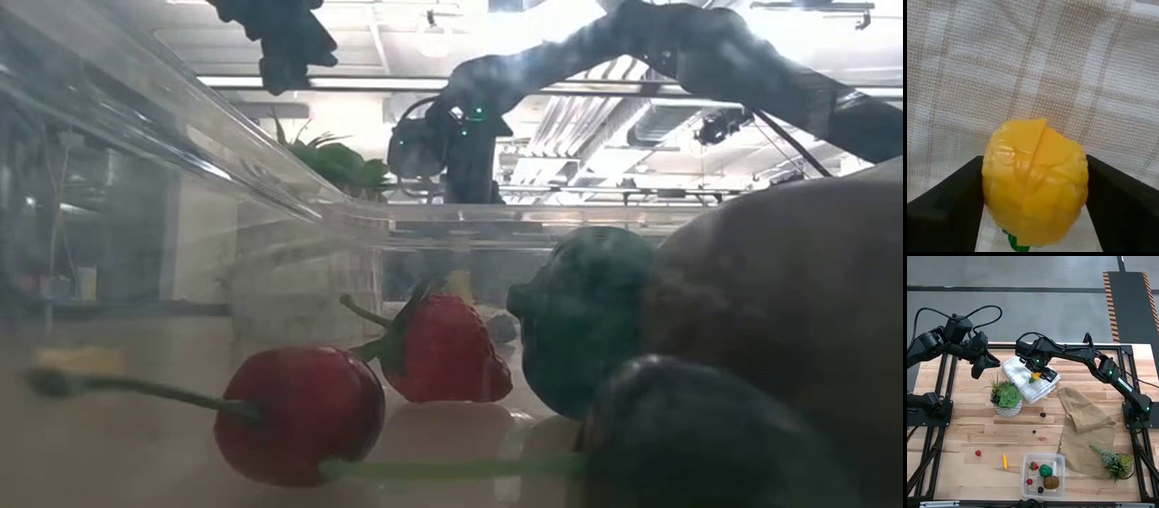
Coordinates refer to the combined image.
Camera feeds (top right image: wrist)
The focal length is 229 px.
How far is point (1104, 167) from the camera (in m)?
0.09
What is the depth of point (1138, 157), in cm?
12.0
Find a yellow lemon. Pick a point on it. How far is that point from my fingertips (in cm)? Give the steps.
Where the fingertips would meet: at (1036, 165), depth ≈ 10.9 cm
Yellow lemon: at (1035, 179), depth ≈ 8.0 cm
Ahead = object depth − fingertip depth = 8.0 − 10.9 = -2.9 cm
Right of the fingertips ≈ -0.3 cm
Down from the fingertips ≈ 0.0 cm
Total distance = √(ahead² + right² + down²) = √((-2.9)² + (-0.3)² + 0.0²) = 2.9 cm
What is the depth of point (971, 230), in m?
0.08
